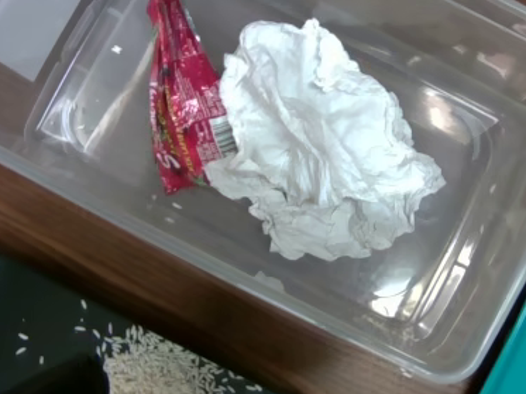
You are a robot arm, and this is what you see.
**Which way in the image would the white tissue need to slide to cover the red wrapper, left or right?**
Left.

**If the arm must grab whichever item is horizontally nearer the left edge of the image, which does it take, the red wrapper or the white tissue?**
The red wrapper.

